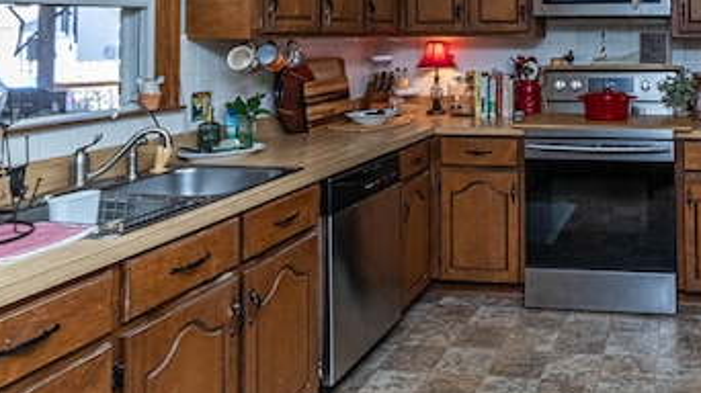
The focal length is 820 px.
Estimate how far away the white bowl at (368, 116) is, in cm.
416.8
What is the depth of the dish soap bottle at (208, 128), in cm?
306.6
